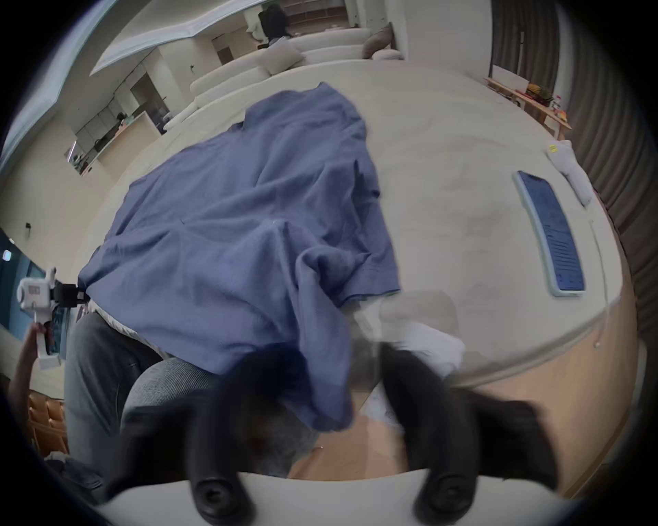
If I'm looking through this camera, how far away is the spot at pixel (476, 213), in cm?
13.4
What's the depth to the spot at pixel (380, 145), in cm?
18.6
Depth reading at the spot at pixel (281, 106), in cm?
27.1
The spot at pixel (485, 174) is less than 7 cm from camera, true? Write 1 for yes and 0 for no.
0
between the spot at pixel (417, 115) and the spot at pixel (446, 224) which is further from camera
spot at pixel (417, 115)
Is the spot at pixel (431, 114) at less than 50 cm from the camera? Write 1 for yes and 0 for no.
1
